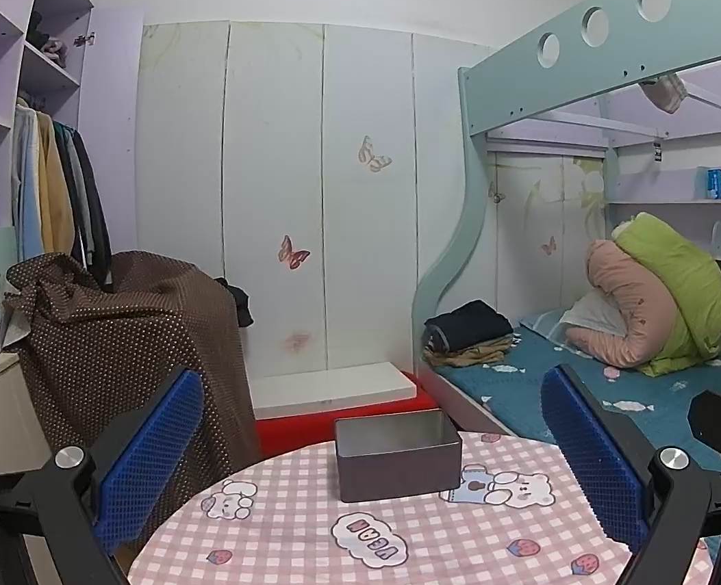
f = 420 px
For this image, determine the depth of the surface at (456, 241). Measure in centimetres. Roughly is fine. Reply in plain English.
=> Looking through the camera, the surface at (456, 241) is about 184 cm away.
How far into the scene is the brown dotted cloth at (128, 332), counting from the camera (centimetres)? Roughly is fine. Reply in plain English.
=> In camera coordinates, the brown dotted cloth at (128, 332) has a depth of 84 cm.
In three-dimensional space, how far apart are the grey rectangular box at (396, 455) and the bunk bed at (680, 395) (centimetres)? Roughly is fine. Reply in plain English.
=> The distance from the grey rectangular box at (396, 455) to the bunk bed at (680, 395) is 120 cm.
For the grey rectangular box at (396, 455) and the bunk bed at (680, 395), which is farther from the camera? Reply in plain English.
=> Seen from the camera, of the grey rectangular box at (396, 455) and the bunk bed at (680, 395) the further one is the bunk bed.
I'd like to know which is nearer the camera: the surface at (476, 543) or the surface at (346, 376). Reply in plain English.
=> Of the surface at (476, 543) and the surface at (346, 376), the one in front from the camera's view is the surface at (476, 543).
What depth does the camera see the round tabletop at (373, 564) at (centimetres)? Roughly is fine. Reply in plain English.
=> The depth of the round tabletop at (373, 564) is 35 cm.
